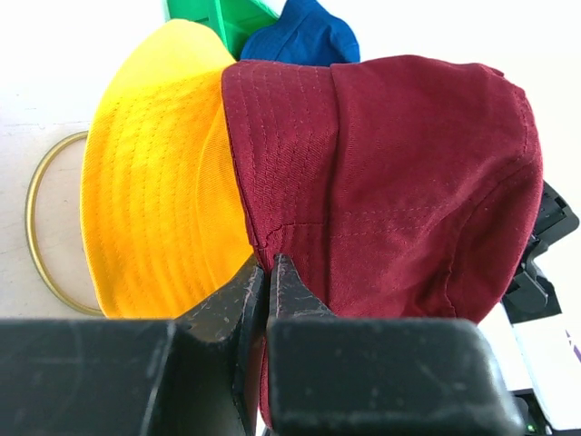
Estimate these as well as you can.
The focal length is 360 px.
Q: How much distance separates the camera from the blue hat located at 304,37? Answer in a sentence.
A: The picture puts the blue hat located at 304,37 at a depth of 0.536 m.
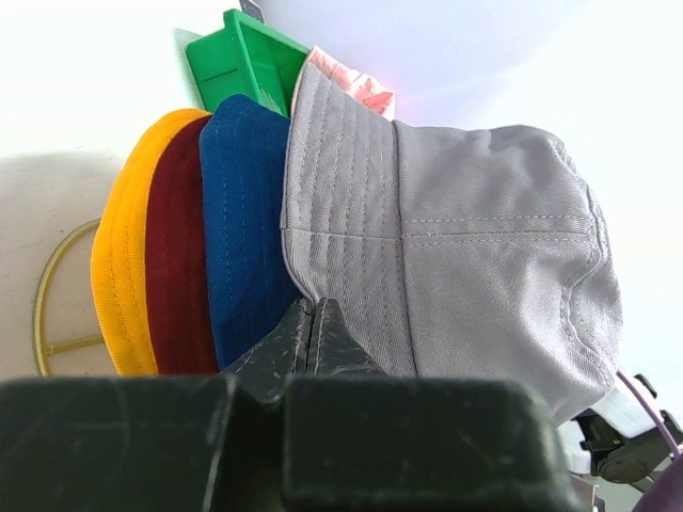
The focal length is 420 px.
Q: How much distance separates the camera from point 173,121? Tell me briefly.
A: The picture puts point 173,121 at a depth of 0.175 m.
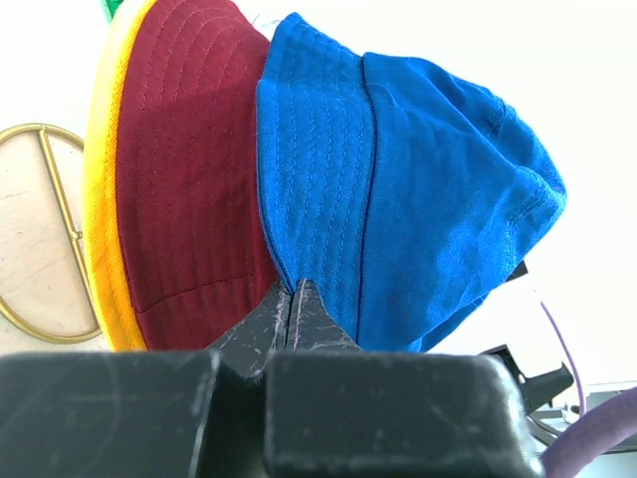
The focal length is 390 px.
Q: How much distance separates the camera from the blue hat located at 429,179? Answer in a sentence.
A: The picture puts the blue hat located at 429,179 at a depth of 0.185 m.
